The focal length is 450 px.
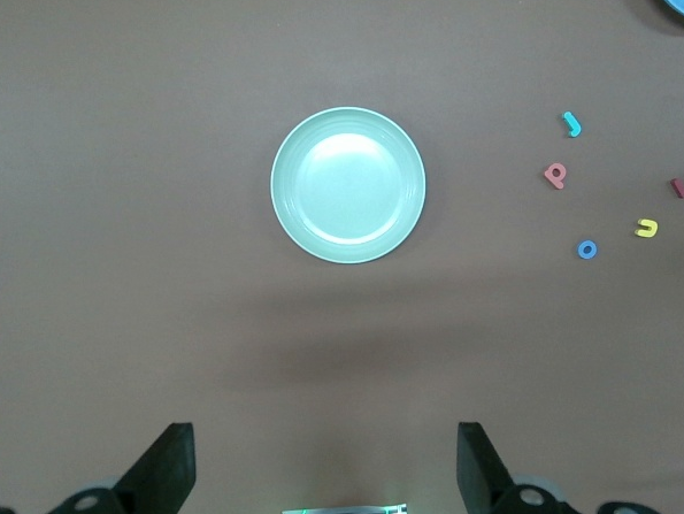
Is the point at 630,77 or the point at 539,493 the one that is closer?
the point at 539,493

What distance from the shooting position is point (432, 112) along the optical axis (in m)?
0.573

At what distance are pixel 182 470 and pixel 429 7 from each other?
1.902 feet

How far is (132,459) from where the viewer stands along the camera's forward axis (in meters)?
0.679

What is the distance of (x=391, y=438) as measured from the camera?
657mm

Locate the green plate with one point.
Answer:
(348, 184)

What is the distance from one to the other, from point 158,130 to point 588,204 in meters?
0.578

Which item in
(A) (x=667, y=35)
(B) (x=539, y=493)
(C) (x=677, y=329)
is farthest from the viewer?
(C) (x=677, y=329)

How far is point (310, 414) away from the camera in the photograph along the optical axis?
65.5cm

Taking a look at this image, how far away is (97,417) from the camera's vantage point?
2.193 ft

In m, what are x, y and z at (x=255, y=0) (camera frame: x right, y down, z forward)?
(-0.107, -0.319, 0.558)

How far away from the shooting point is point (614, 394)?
63.2 cm

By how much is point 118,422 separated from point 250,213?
37.7 cm

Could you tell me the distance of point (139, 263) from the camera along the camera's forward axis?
62.4cm

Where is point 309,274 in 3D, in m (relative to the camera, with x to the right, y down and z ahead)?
(-0.044, 0.024, 0.617)

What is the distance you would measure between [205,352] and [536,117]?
0.554 meters

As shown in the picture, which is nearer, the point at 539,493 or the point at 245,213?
the point at 539,493

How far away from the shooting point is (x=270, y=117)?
58.2 centimetres
